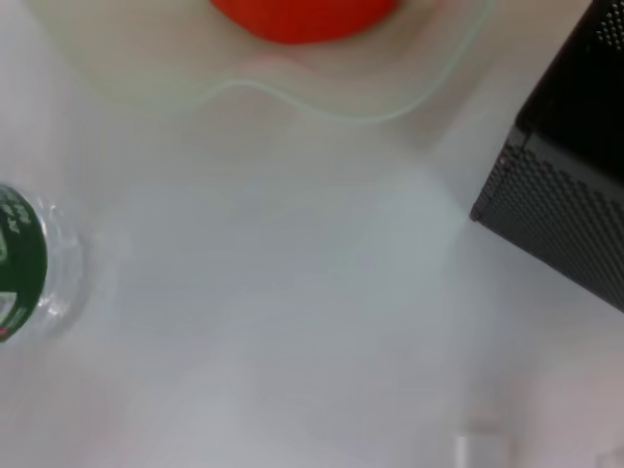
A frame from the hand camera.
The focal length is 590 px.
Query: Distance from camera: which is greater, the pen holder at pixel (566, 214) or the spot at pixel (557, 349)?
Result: The spot at pixel (557, 349), it's more distant.
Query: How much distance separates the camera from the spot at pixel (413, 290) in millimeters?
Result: It's about 202 millimetres away.
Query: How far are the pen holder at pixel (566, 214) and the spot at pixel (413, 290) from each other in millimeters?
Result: My estimate is 82 millimetres.
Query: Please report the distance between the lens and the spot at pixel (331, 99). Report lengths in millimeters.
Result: That's 215 millimetres.
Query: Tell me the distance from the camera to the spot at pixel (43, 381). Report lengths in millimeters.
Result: I'd estimate 221 millimetres.
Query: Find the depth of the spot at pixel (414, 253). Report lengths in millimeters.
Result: About 204 millimetres.
